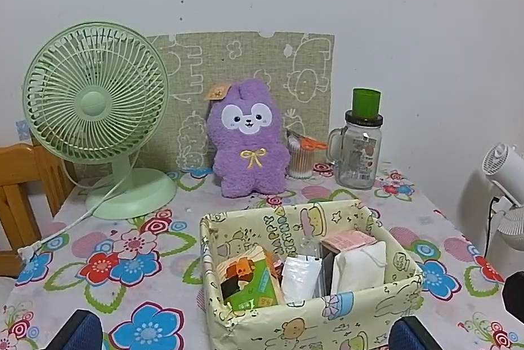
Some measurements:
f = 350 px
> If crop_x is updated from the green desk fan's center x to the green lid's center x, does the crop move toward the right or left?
right
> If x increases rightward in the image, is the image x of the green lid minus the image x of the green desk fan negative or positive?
positive
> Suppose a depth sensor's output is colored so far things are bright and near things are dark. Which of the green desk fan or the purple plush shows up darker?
the green desk fan
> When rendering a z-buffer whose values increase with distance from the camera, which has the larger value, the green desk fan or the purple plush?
the purple plush
